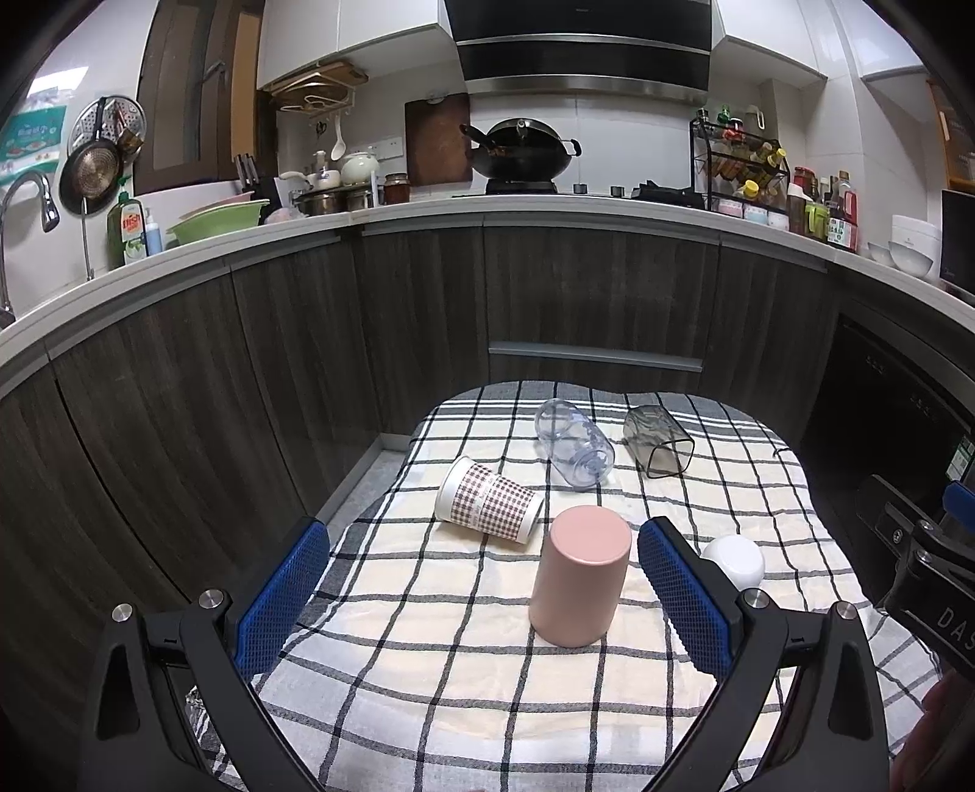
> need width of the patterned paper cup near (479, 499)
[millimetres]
Something like 57 millimetres.
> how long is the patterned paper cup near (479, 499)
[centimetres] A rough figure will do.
Best guess, 9 centimetres.
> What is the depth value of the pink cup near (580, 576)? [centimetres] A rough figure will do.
22 centimetres.
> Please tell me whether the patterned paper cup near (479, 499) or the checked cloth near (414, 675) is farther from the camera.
the patterned paper cup
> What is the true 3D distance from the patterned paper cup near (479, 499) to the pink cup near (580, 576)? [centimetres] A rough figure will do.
Just about 14 centimetres.
